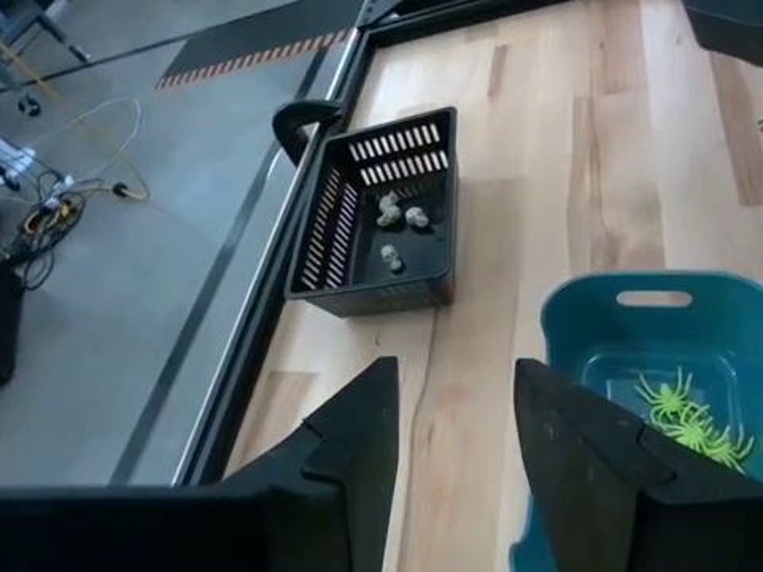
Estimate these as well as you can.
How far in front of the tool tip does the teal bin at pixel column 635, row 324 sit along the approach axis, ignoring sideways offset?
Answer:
Approx. 15.0 centimeters.
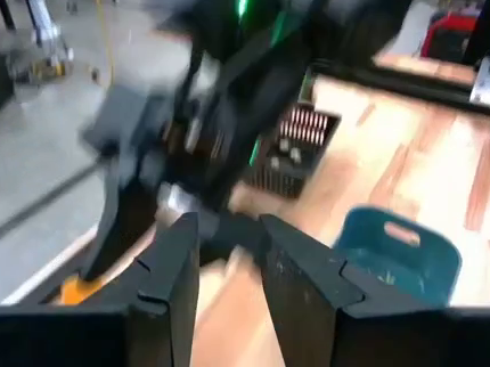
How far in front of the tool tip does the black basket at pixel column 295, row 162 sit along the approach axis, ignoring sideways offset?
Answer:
Approx. 39.5 centimeters.
